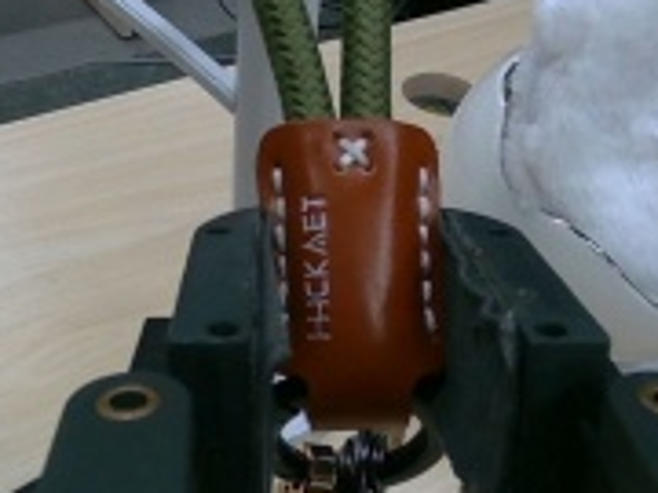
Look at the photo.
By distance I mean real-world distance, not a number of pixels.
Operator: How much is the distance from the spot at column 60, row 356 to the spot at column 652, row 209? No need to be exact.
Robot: approximately 22 centimetres
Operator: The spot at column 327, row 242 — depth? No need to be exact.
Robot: approximately 9 centimetres
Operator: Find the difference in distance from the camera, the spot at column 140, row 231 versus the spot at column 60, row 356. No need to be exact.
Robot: approximately 6 centimetres
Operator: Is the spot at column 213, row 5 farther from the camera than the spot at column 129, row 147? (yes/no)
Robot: yes
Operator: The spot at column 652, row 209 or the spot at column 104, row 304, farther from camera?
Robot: the spot at column 104, row 304
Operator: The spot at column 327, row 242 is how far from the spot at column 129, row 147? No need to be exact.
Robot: approximately 34 centimetres
